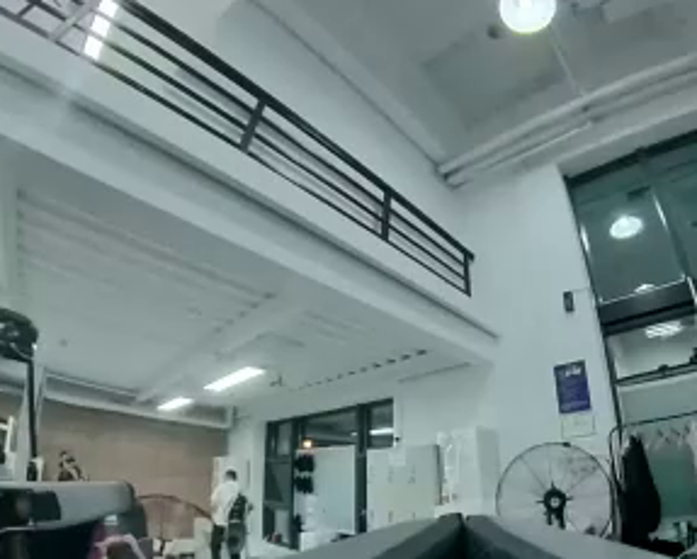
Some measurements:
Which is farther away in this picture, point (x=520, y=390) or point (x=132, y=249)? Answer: point (x=520, y=390)
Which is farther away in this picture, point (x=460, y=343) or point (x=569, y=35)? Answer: point (x=569, y=35)
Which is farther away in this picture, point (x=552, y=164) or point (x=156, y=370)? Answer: point (x=156, y=370)
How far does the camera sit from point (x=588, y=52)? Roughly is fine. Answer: approx. 3.8 m
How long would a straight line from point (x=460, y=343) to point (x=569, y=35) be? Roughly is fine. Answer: approx. 4.1 m
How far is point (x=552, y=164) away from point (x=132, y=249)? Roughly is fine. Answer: approx. 4.5 m
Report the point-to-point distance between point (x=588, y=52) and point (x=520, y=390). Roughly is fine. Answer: approx. 4.4 m
